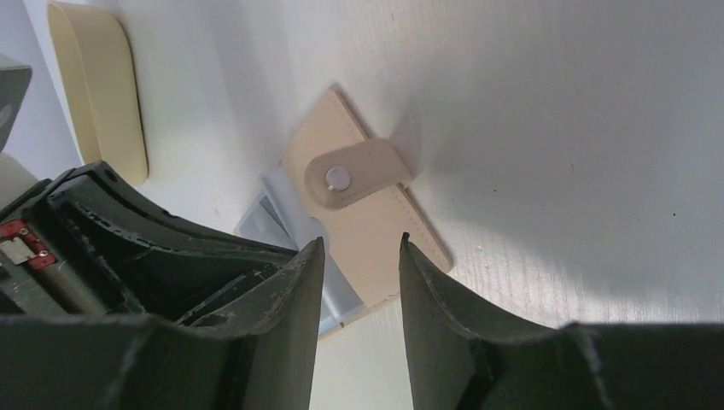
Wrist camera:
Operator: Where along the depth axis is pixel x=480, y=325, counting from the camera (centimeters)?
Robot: 7.0 cm
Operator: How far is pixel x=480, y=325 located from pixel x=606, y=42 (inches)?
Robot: 3.6 in
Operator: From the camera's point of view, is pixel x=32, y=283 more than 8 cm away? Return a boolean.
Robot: true
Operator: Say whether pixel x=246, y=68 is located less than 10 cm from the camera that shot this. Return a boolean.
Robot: false
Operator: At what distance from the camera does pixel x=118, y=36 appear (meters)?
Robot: 0.341 m
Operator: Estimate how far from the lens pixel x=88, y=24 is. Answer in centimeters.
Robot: 32.5 cm
